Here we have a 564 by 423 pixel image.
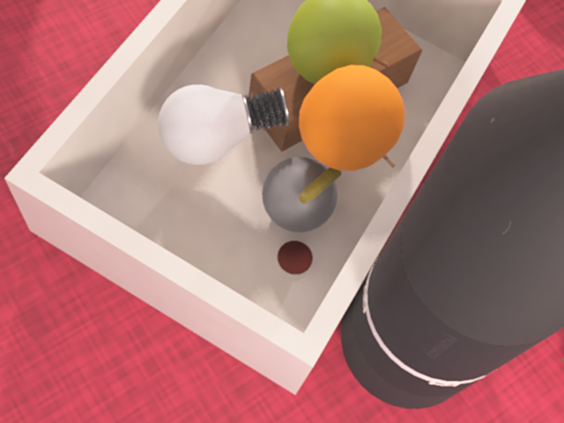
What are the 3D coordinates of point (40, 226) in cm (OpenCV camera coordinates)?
(-14.9, 0.9, 47.1)

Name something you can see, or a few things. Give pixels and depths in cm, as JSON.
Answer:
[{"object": "plug", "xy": [319, 185], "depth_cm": 46.5}, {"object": "bulb", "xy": [215, 121], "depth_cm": 46.2}]

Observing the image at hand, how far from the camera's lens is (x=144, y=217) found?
1.655ft

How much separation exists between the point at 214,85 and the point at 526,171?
1.104ft

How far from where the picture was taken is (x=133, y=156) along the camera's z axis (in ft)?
1.712

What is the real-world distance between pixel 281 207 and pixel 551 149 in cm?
24.8

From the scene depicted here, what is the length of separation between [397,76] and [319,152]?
0.433 ft

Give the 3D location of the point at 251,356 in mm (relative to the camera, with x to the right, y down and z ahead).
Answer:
(-18, 86, 452)

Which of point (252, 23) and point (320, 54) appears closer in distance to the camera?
point (320, 54)

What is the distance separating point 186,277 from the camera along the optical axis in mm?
415

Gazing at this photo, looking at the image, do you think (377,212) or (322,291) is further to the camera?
(322,291)

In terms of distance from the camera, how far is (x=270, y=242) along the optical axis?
50.7cm

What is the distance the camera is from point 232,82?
55.5cm

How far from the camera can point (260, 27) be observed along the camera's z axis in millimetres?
578

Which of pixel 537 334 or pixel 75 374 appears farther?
pixel 75 374

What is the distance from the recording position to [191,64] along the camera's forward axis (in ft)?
1.830

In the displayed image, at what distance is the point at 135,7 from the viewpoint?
0.577 meters

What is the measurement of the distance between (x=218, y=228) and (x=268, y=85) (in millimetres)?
100
